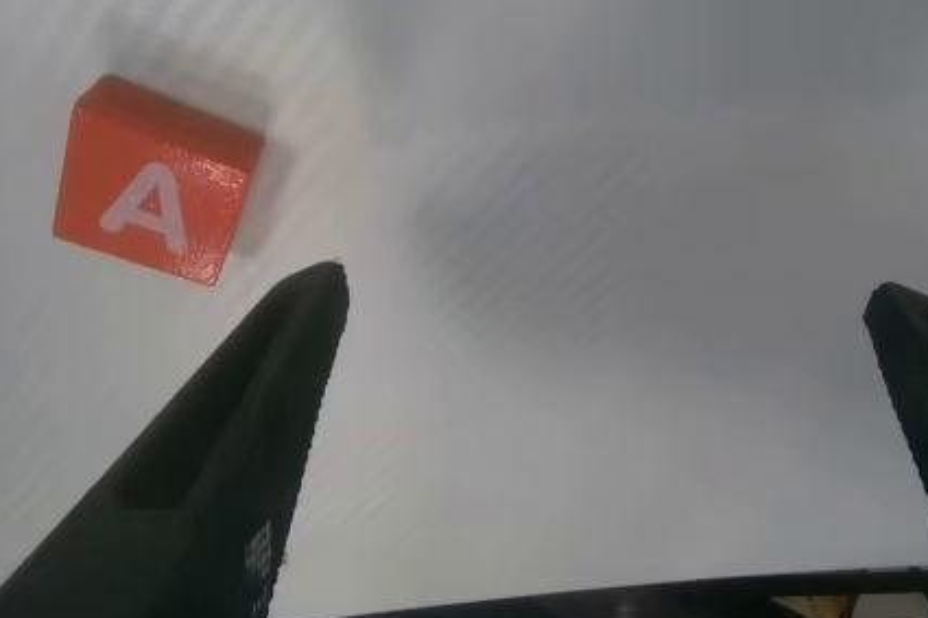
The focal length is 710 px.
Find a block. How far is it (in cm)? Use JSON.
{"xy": [160, 160], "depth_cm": 12.6}
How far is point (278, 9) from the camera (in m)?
0.13
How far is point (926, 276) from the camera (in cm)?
18.9
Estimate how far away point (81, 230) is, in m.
0.13
